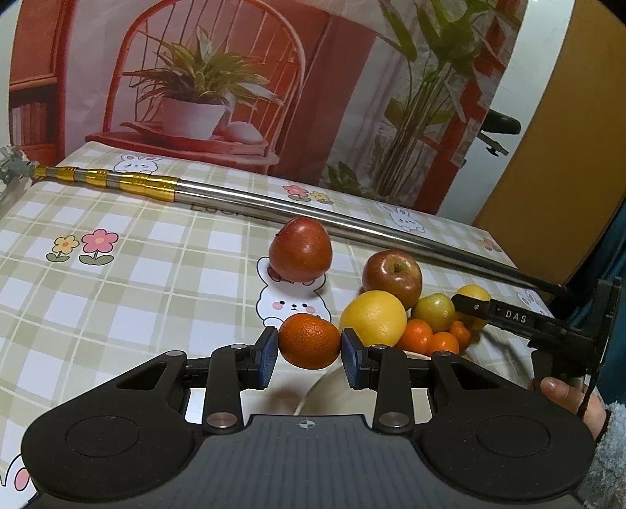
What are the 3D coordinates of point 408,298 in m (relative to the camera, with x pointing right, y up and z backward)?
(0.096, -0.033, -0.257)

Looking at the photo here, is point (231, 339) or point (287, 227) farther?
point (287, 227)

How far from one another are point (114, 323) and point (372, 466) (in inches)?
8.26

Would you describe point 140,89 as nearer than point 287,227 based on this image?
No

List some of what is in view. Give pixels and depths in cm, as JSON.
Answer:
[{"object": "checked tablecloth", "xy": [128, 286], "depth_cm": 21.2}, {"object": "small round orange tangerine", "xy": [308, 340], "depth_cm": 13.5}]

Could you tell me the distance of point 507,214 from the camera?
1.894 feet

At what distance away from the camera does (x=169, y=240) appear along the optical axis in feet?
0.881

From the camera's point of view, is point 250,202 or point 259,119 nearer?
point 250,202

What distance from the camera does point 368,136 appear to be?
24.35 inches

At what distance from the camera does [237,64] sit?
18.03 inches

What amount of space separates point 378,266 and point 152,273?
0.207 metres

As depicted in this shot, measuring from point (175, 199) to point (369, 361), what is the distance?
0.297m

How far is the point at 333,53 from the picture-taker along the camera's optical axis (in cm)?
47.3

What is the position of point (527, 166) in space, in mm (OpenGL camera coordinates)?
(526, 231, -508)

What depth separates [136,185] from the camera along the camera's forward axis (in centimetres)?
29.6

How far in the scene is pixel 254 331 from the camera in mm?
225

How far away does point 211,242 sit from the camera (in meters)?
0.286

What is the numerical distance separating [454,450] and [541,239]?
719mm
